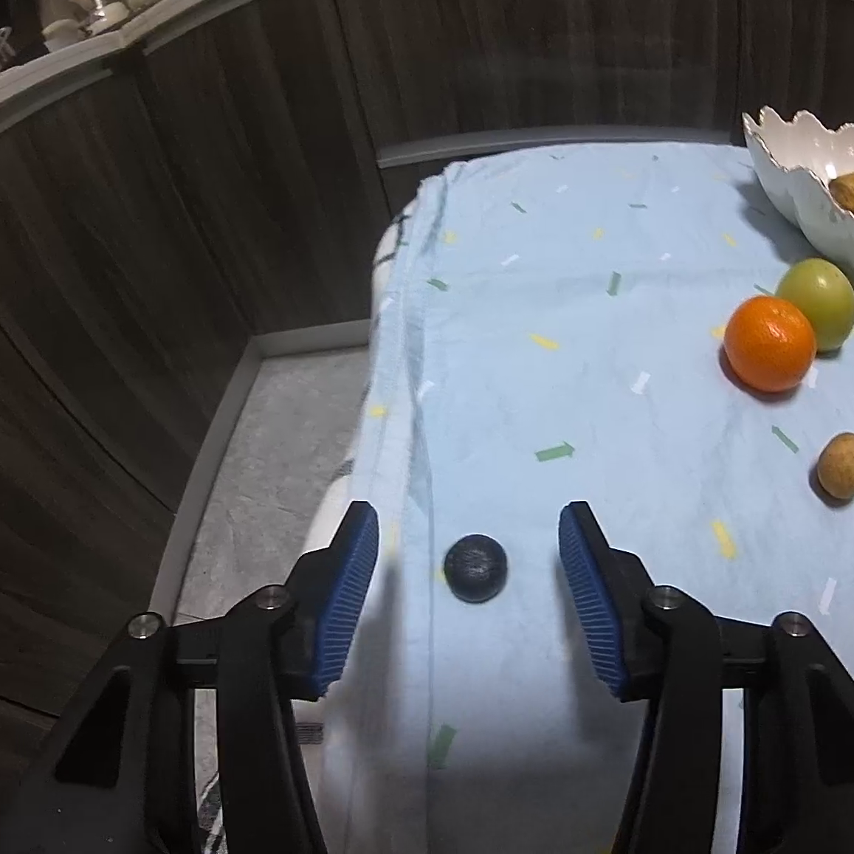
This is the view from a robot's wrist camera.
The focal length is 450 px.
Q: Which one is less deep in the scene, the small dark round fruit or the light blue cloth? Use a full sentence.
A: From the camera's viewpoint, the closer of the small dark round fruit and the light blue cloth is the small dark round fruit.
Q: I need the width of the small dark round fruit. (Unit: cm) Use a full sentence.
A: For the small dark round fruit, the width is 2.0 centimetres.
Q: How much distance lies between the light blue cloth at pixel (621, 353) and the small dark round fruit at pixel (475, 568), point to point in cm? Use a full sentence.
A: The real-world distance between the light blue cloth and the small dark round fruit is approximately 11.8 centimetres.
